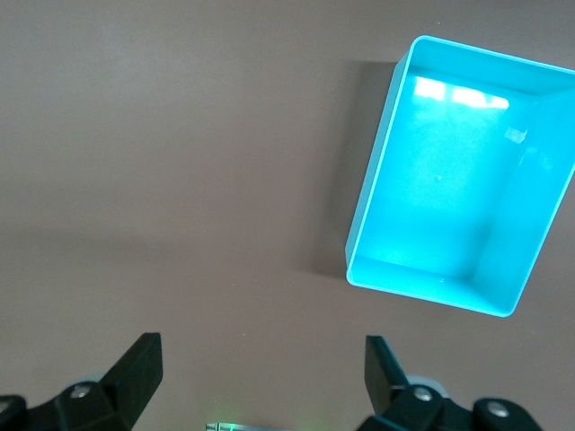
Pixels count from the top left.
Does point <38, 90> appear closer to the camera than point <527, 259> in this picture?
no

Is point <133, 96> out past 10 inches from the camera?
yes

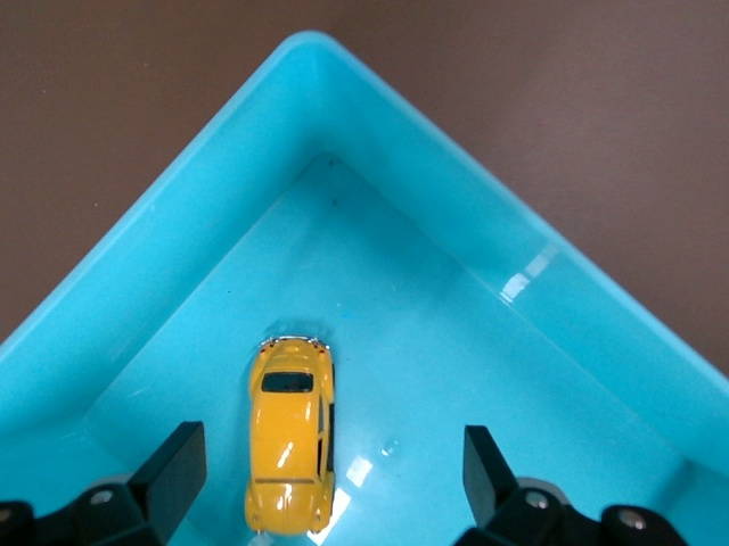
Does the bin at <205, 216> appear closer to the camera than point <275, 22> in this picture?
yes

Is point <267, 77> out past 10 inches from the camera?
no

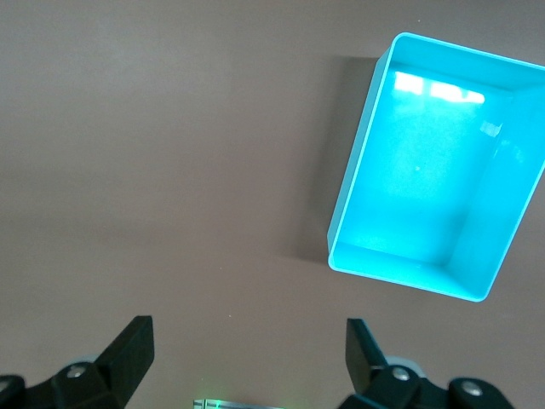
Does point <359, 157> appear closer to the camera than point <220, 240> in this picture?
yes

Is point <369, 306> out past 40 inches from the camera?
no

